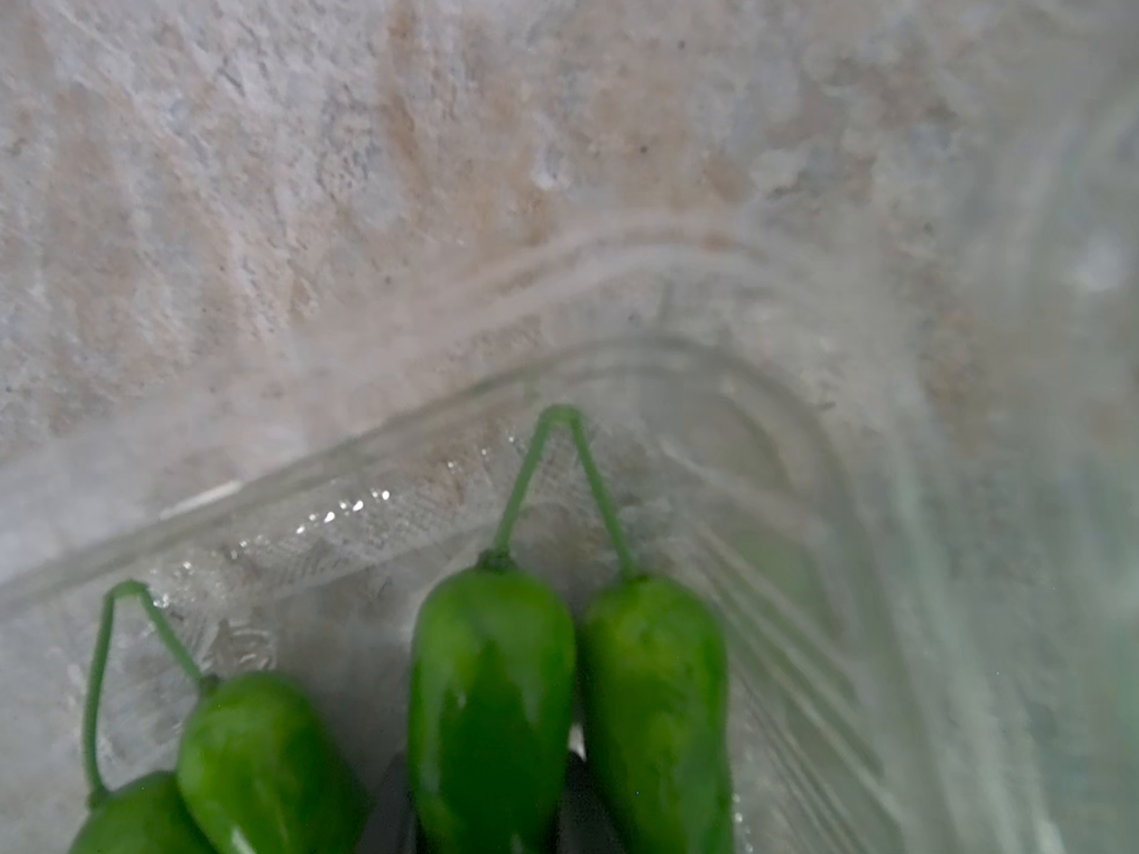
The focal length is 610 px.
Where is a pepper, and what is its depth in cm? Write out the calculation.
Location: (495, 631)
Edges: (411, 693), (572, 700)
Size in pixels = √((572 − 411)² + (700 − 693)²) = 161 px
Actual size ≈ 2.1 cm
Depth = focal length × actual size ÷ size in pixels = 610 × 2.1 ÷ 161 = 8.0 cm
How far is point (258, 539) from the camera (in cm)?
11.0
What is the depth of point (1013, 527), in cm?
9.4
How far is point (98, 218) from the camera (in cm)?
10.3
